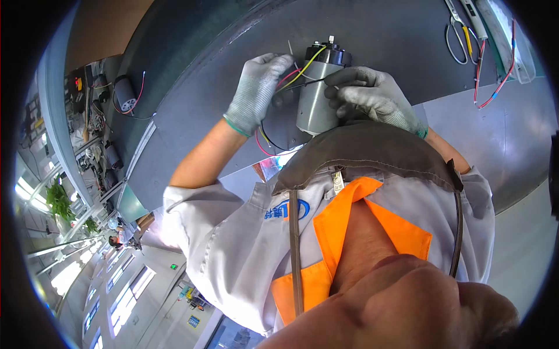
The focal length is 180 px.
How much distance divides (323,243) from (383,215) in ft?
0.21

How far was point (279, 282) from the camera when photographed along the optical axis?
0.486 feet

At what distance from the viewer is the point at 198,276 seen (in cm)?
16.4

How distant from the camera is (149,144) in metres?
0.63

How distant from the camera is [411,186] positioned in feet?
0.53

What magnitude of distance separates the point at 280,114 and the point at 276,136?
2.08 inches

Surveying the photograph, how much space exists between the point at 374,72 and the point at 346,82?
46 millimetres

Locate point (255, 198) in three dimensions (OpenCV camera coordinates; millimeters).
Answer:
(-47, 31, 241)

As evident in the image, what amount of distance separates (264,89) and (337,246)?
204mm

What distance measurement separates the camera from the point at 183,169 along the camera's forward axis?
0.813ft

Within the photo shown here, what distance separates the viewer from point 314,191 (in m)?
0.18

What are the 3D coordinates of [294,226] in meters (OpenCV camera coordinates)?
(0.004, 0.049, 0.170)

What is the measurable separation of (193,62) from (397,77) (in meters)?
0.50

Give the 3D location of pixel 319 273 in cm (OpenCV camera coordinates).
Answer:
(2.6, 8.5, 13.9)

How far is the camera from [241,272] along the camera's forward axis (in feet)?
0.51

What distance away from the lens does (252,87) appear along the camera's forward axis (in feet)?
0.70

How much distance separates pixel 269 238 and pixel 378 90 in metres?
0.23

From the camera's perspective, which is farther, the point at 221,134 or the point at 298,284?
the point at 221,134

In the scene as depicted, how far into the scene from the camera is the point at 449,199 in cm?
13.2
